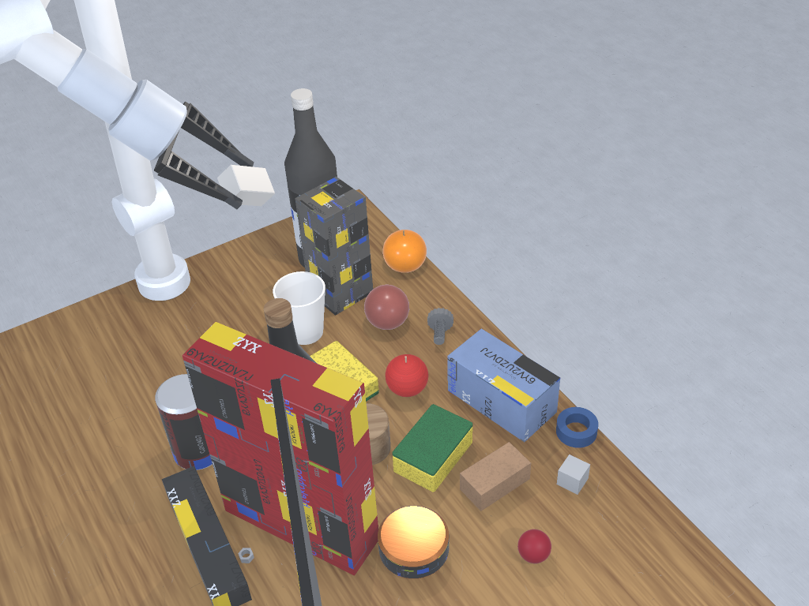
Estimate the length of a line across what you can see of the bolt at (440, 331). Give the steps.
Real size ≈ 5.4 cm
Edge pixels: (440, 308), (440, 344)
Size in pixels = 344 − 308 = 36 px
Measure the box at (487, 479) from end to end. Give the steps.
Real size ≈ 8.9 cm
Edge pixels: (465, 495), (524, 456)
Size in pixels = √((524 − 465)² + (495 − 456)²) = 71 px
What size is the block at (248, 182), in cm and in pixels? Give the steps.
Real size ≈ 5.9 cm
Edge pixels: (231, 165), (267, 201)
Size in pixels = √((267 − 231)² + (201 − 165)²) = 51 px
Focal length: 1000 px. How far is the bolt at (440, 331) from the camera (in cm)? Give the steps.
Distance = focal length × real size ÷ size in pixels = 1000 × 5.4 ÷ 36 = 150.0 cm
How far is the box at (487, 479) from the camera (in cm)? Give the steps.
Distance = focal length × real size ÷ size in pixels = 1000 × 8.9 ÷ 71 = 125.4 cm
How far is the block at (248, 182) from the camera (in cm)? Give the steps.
Distance = focal length × real size ÷ size in pixels = 1000 × 5.9 ÷ 51 = 115.7 cm
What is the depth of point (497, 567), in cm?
119.0
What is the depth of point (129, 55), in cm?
377.4
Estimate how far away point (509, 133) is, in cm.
330.5
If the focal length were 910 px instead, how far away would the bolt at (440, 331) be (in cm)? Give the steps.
Distance = focal length × real size ÷ size in pixels = 910 × 5.4 ÷ 36 = 136.5 cm
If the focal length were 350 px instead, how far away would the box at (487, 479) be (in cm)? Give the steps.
Distance = focal length × real size ÷ size in pixels = 350 × 8.9 ÷ 71 = 43.9 cm
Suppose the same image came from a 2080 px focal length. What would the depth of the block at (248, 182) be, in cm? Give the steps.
Distance = focal length × real size ÷ size in pixels = 2080 × 5.9 ÷ 51 = 240.6 cm
